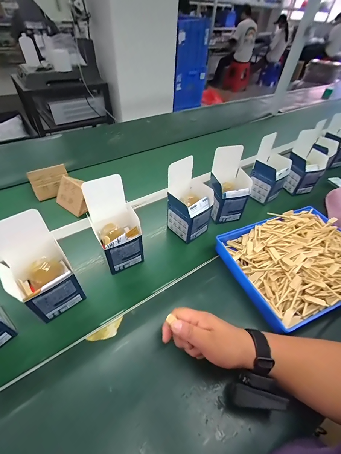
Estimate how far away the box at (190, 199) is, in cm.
51.0
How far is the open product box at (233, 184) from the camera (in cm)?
55.6
